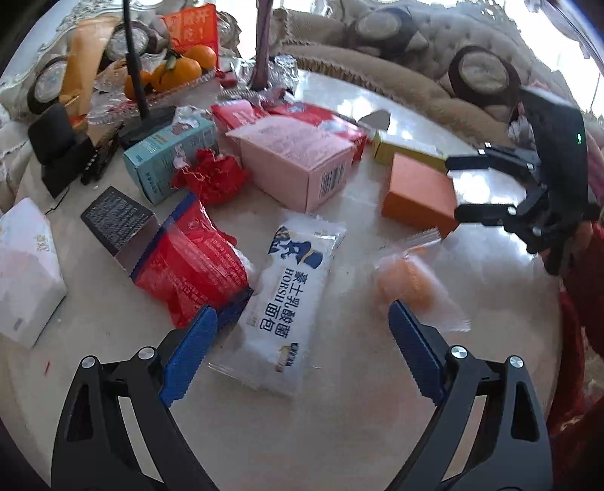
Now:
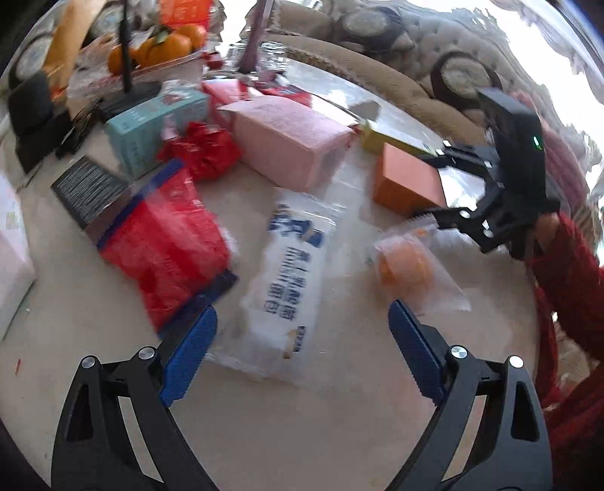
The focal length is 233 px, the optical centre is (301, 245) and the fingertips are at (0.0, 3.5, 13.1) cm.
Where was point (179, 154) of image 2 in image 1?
[191, 182]
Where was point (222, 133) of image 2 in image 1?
[227, 160]
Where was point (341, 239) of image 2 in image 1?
[343, 257]
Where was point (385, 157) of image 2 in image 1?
[393, 169]
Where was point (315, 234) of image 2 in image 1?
[312, 255]
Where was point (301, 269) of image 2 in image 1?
[296, 290]
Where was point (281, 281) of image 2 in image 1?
[277, 301]
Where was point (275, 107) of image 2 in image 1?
[277, 128]
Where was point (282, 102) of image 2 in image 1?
[284, 122]
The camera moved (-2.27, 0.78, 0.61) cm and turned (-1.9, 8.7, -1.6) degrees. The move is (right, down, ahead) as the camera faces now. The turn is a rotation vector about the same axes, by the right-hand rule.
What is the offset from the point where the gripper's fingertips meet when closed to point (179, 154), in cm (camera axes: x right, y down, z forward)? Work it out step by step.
Same point in image 1: (191, 182)
Lens distortion: too large to triangulate
Depth ≈ 14.0 cm
Right of the camera ≈ -8.7 cm
Down from the camera ≈ -6.5 cm
From the fingertips = (right, down, depth) - fingertips = (-8.7, -6.5, 14.0) - (0.0, 3.5, 13.1) = (-8.7, -10.0, 0.9) cm
Would closing now pinch that exact spot? no
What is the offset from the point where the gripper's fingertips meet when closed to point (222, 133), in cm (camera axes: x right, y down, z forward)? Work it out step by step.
Same point in image 1: (227, 160)
Lens distortion: too large to triangulate
Depth ≈ 15.3 cm
Right of the camera ≈ -5.9 cm
Down from the camera ≈ -8.4 cm
From the fingertips = (right, down, depth) - fingertips = (-5.9, -8.4, 15.3) - (0.0, 3.5, 13.1) = (-5.9, -11.9, 2.2) cm
Would closing now pinch that exact spot? no
